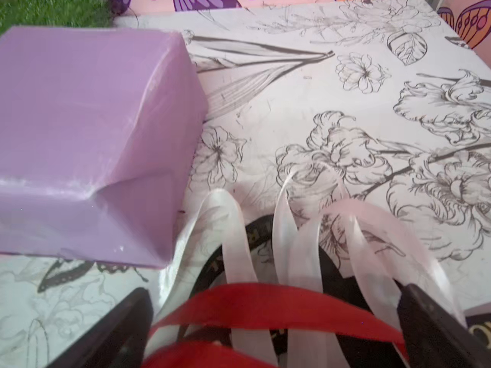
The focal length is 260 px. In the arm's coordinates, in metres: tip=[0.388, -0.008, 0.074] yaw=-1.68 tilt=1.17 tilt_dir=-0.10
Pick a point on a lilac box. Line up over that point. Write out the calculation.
Lilac box: pixel (44, 136)
Where the gripper would land: (277, 323)
Gap right in the picture ≈ -0.112 m
Gap up in the picture ≈ 0.063 m
Picture right, in the arm's axes = (cos(yaw), sin(yaw)) = (cos(-1.68), sin(-1.68)) = (-0.109, -0.994)
Picture up, in the arm's axes = (-sin(yaw), cos(yaw)) = (0.994, -0.109)
Move = gap right · picture right + gap up · picture up = -0.112 · (-0.109, -0.994) + 0.063 · (0.994, -0.109) = (0.075, 0.104) m
Target = tip + move = (0.388, -0.008) + (0.075, 0.104) = (0.463, 0.096) m
Length of the move = √(0.075² + 0.104²) = 0.128 m
Lined up already (within 0.02 m)? 0.128 ≥ 0.02, so no
